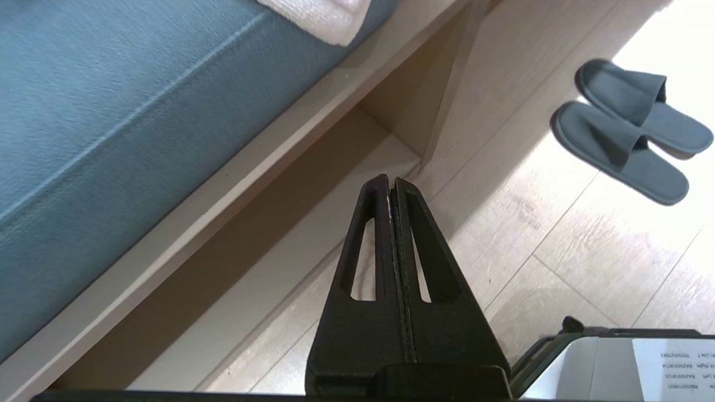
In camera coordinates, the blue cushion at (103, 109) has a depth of 18 cm.
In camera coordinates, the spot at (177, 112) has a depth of 20 cm.
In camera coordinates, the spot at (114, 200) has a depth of 21 cm.
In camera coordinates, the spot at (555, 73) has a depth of 78 cm.
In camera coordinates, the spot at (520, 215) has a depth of 69 cm.
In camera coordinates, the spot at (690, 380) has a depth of 38 cm.
